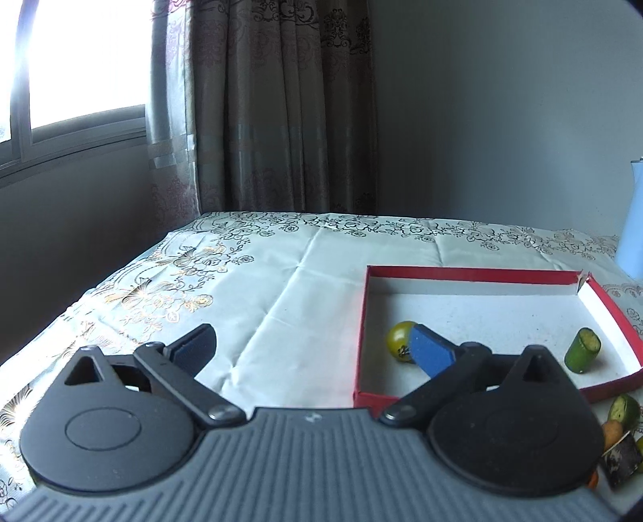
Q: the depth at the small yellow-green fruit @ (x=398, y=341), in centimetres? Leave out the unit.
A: 23.3
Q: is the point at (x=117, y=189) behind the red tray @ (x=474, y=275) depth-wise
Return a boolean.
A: true
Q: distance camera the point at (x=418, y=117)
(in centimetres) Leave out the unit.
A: 105.6
